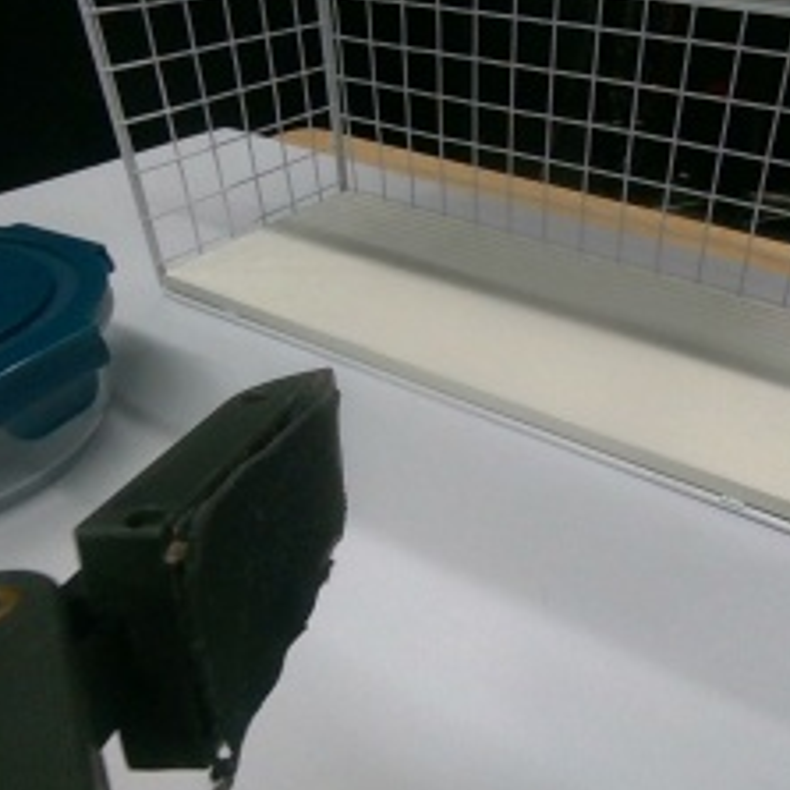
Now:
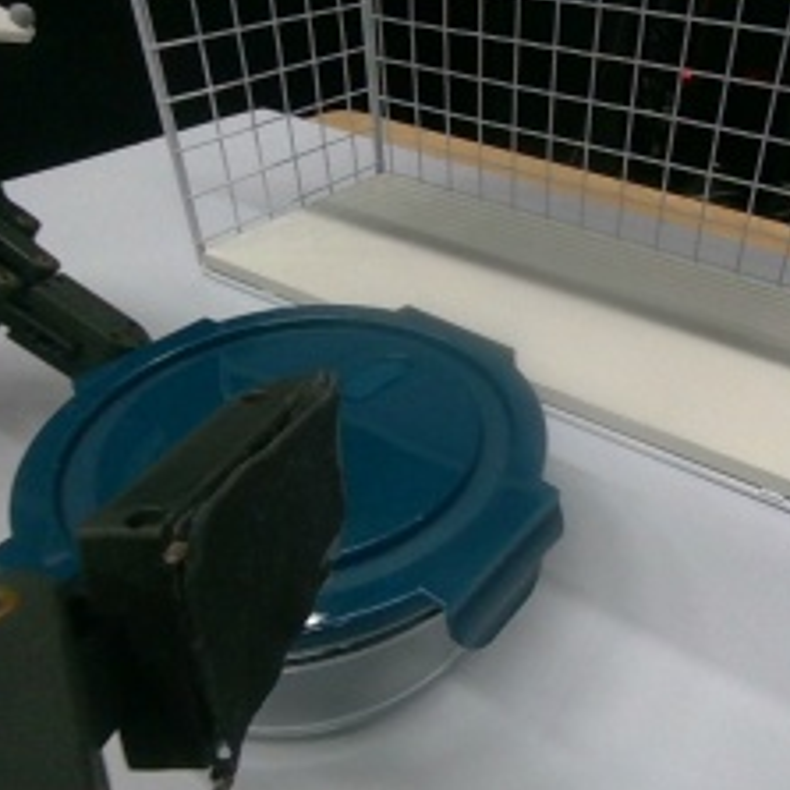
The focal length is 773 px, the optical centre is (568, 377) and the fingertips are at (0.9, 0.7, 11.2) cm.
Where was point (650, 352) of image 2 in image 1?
[611, 363]
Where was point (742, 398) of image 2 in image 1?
[702, 407]
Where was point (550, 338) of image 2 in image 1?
[514, 352]
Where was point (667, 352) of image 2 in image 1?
[629, 363]
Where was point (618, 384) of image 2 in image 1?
[579, 396]
